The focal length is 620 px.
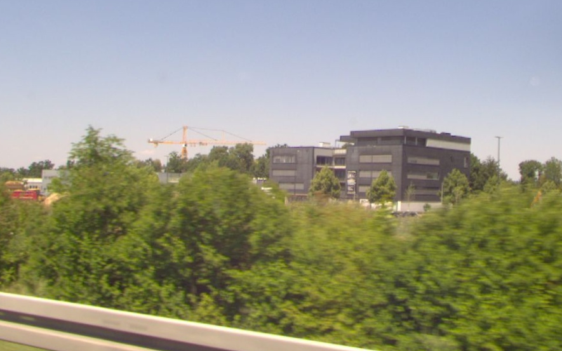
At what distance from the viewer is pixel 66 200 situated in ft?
65.5

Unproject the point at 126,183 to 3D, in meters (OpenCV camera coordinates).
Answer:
(-5.26, 0.27, 21.41)

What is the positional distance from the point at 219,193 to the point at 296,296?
4.10 metres

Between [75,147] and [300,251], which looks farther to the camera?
[75,147]

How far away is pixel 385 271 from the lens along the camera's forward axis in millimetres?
14303

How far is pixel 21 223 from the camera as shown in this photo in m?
25.6

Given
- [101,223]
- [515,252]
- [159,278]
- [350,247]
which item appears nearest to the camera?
[515,252]

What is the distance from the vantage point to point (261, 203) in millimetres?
16990

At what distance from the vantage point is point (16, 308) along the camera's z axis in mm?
21637

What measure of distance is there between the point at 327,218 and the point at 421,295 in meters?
2.97

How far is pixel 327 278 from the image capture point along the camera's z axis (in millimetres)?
15378

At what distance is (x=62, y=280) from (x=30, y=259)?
2977 millimetres

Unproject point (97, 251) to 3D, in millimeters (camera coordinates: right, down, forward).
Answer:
(-5509, 2177, 18911)

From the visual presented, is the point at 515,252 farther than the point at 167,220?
No

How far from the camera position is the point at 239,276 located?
53.3ft

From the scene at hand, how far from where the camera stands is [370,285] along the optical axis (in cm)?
1468

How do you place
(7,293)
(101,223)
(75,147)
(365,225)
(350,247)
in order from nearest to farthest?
(350,247), (365,225), (101,223), (75,147), (7,293)

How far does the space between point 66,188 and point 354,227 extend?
11158 millimetres

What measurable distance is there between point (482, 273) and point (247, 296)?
20.0ft

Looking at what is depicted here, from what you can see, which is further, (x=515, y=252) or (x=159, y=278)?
(x=159, y=278)

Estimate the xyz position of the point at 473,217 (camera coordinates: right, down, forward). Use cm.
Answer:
(423, 88, 1358)

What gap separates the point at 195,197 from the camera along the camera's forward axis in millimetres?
16418

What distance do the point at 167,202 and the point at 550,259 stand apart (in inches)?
380
